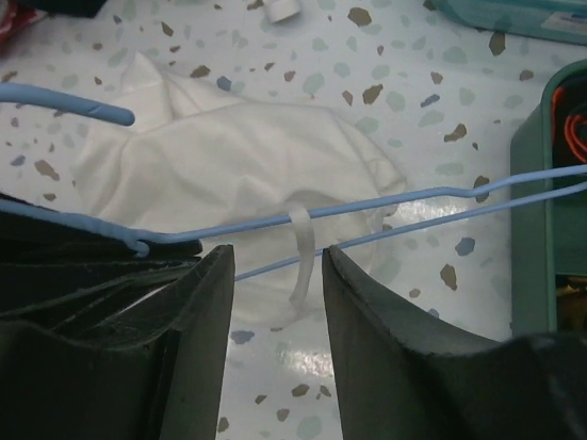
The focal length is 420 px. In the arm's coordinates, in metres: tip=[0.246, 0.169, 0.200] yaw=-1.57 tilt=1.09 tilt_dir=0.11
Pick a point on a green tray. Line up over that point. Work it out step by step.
Green tray: at (552, 246)
Spot straight below the gripper: (326, 275)
Error right in the image: about 0.134 m
Error up in the image: about 0.012 m
Image right, in the arm's axes = (cos(yaw), sin(yaw)) = (cos(-1.57), sin(-1.57)) = (0.001, -1.000)
Image up, in the arm's axes = (-sin(yaw), cos(yaw)) = (1.000, 0.001)
Move = error right * image right + error up * image up = 0.134 * (0.001, -1.000) + 0.012 * (1.000, 0.001) = (0.012, -0.134) m
New position = tip + move = (0.246, 0.169) + (0.012, -0.134) = (0.258, 0.035) m
Length of the move = sqrt(0.012^2 + (-0.134)^2) = 0.135 m
Lined up before moving (within 0.02 m)? 0.135 >= 0.02, so no
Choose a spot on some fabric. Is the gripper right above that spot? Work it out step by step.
Fabric: at (209, 157)
Spot straight below the gripper: (326, 275)
Error right in the image: about -0.084 m
Error up in the image: about 0.089 m
Image right, in the arm's axes = (cos(yaw), sin(yaw)) = (cos(-1.57), sin(-1.57)) = (0.001, -1.000)
Image up, in the arm's axes = (-sin(yaw), cos(yaw)) = (1.000, 0.001)
Move = error right * image right + error up * image up = -0.084 * (0.001, -1.000) + 0.089 * (1.000, 0.001) = (0.089, 0.084) m
New position = tip + move = (0.246, 0.169) + (0.089, 0.084) = (0.335, 0.253) m
Length of the move = sqrt(0.089^2 + 0.084^2) = 0.122 m
Lined up (within 0.02 m)? 0.122 >= 0.02, so no
